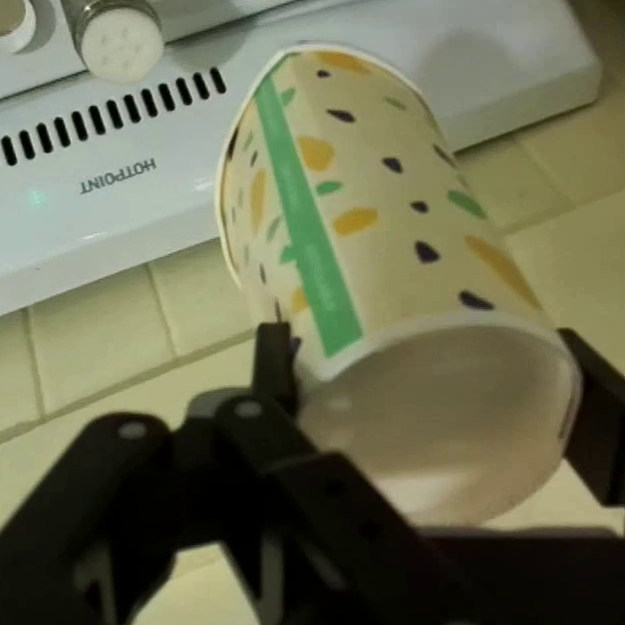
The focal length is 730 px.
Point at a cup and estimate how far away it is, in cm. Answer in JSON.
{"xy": [368, 260], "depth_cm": 14.3}
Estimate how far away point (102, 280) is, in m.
0.46
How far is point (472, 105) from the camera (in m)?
0.45
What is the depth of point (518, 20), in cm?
46.5
